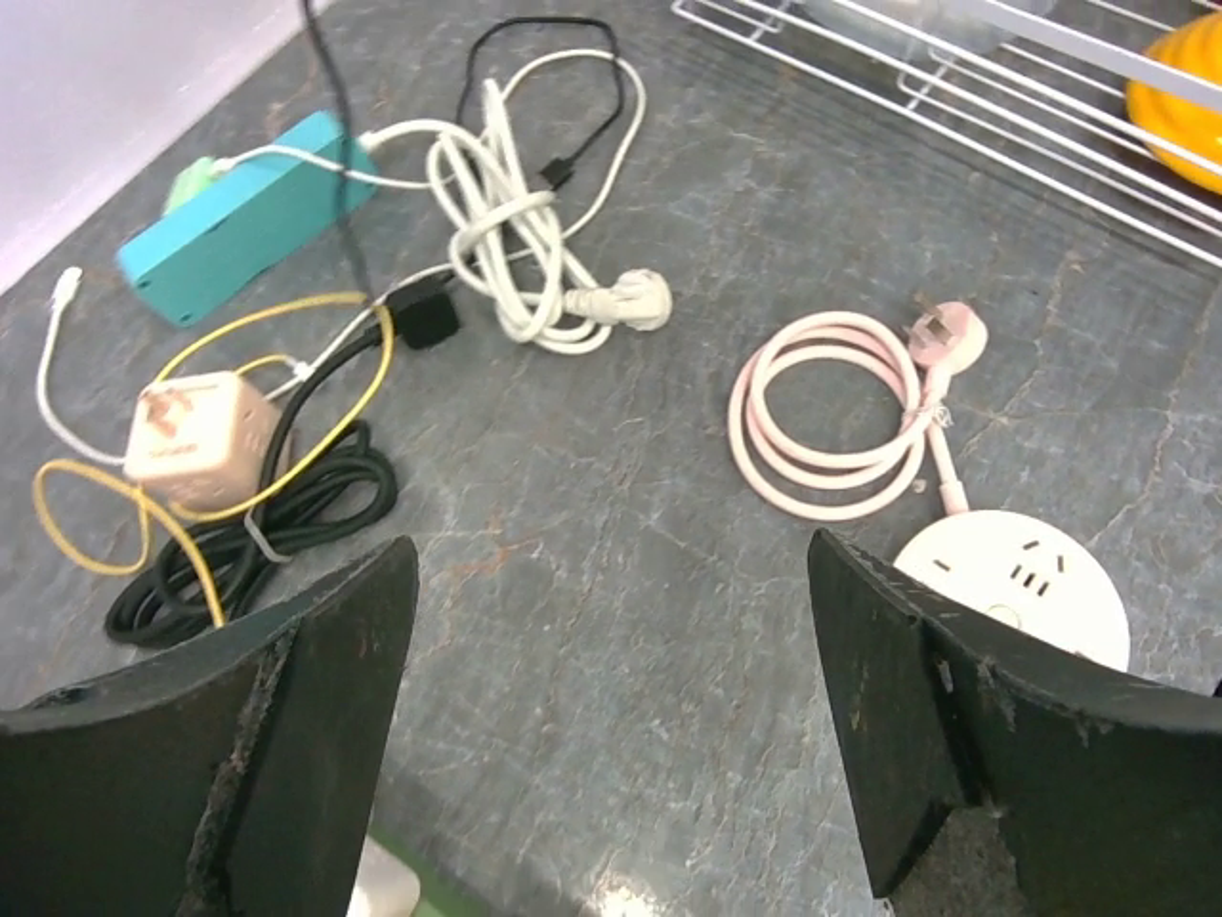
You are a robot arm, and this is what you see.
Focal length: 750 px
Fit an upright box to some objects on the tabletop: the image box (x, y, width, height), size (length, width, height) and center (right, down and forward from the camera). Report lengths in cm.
white power adapter: [124, 371, 157, 141]; [6.4, 5.8, 6.2]; [-20.9, -0.2, 40.3] cm
coiled white power cable: [348, 50, 324, 305]; [17.8, 17.5, 5.2]; [-6.2, -14.2, 43.9] cm

